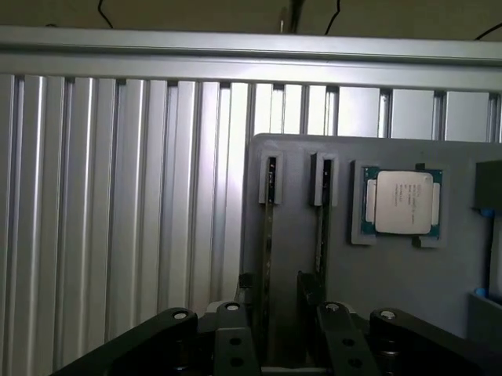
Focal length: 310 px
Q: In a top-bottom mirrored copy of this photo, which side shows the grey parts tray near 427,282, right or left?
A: Right
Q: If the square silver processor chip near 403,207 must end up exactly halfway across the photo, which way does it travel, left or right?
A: Left
